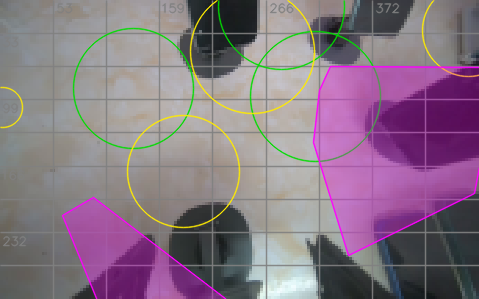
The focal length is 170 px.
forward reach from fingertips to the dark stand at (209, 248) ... 35 millimetres.
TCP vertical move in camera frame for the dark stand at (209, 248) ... Down.
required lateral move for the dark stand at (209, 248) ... Left.
